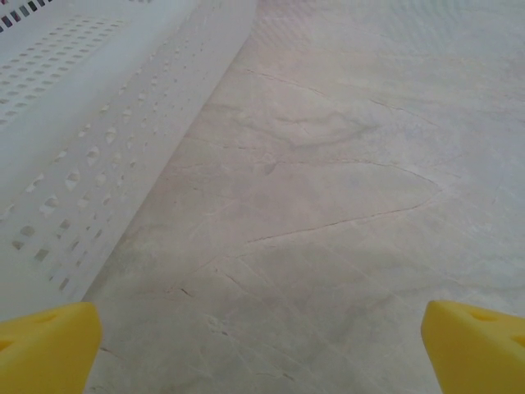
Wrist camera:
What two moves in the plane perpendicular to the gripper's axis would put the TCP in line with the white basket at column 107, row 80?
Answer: 0.037 m left / 0.064 m up
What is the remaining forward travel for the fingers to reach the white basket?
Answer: 0.014 m
